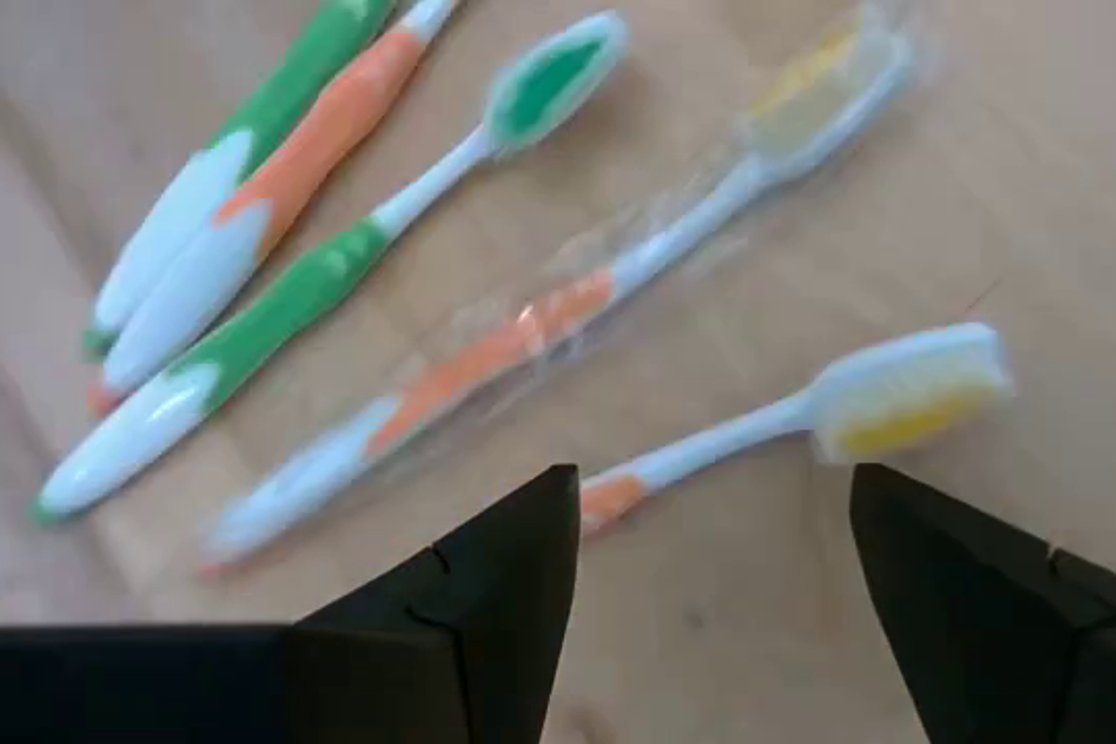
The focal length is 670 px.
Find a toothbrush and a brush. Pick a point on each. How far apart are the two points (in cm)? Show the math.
Toothbrush: pixel (554, 75), depth ≈ 12.5 cm
Brush: pixel (825, 100), depth ≈ 12.0 cm
Offset across the image ≈ 5.0 cm
Depth offset = 12.5 − 12.0 = 0.5 cm
Distance = √(offset across the image² + depth offset²) = √(5.0² + 0.5²) = 5.0 cm
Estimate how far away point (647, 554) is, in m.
0.129
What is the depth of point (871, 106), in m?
0.118
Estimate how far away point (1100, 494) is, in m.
0.110
